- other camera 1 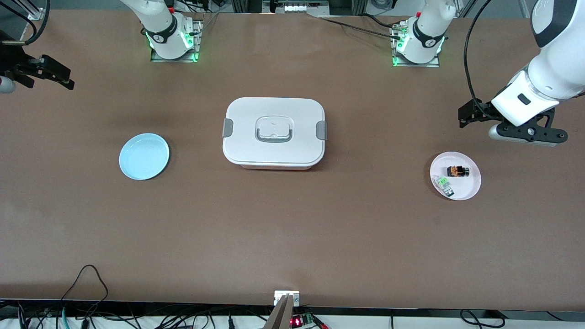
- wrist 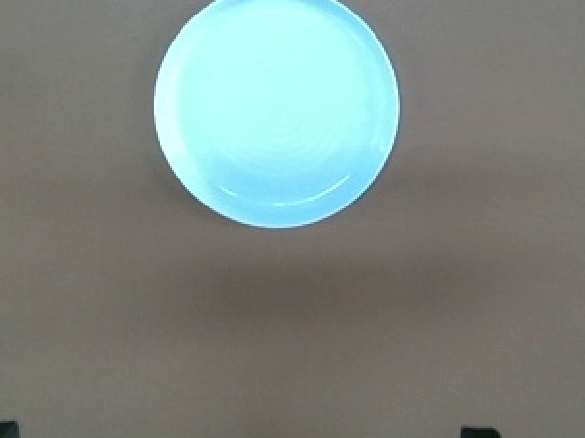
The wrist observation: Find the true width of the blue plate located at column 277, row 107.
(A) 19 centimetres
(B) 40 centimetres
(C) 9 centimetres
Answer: A
